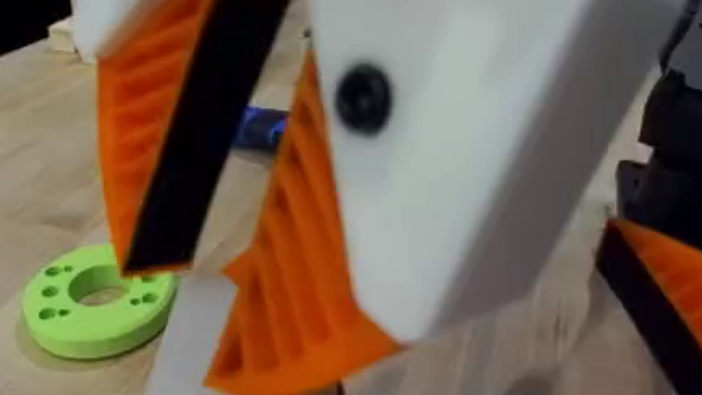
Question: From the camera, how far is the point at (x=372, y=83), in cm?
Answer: I'd estimate 8.8 centimetres.

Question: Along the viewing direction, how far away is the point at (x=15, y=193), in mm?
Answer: About 467 millimetres from the camera.

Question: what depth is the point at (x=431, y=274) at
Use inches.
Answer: Close to 3.4 inches.

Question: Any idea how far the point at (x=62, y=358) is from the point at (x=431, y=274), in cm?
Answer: Roughly 31.9 centimetres in a straight line.

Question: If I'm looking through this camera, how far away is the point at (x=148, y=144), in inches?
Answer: Maybe 5.6 inches.

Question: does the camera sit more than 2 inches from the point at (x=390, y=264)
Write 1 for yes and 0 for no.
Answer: 1

